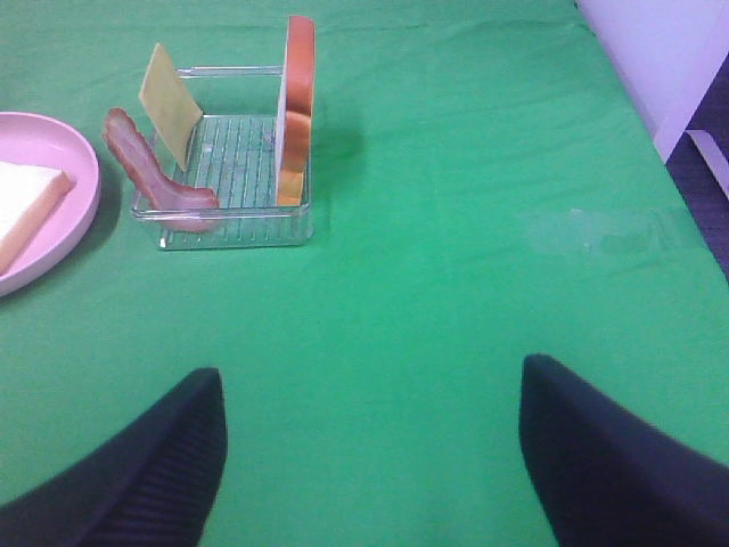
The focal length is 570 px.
depth from camera for the surface at (199, 381)
In centimeters, please. Reply in plain English.
=> Looks like 10.7 centimetres.
Calculate the distance from the surface at (60, 74) to the surface at (199, 381). In centimeters, please. Reply in plain English.
=> It's about 60.9 centimetres.
Determine the additional camera distance of the surface at (273, 99) over the surface at (304, 202). In centimeters, please. Reply in plain English.
=> Around 12.1 centimetres, I think.
I need to know: is the surface at (393, 483) over 71 centimetres from the camera?
=> No.
The surface at (60, 74) is how far from the camera in centimeters? Reply in plain English.
=> About 60.1 centimetres.
I want to know how far the surface at (448, 22) is from the camera. In centimeters, please. Reply in plain English.
=> Maybe 68.8 centimetres.
Camera-to-surface at (475, 50) range in centimeters? Reply in plain English.
=> 65.1 centimetres.
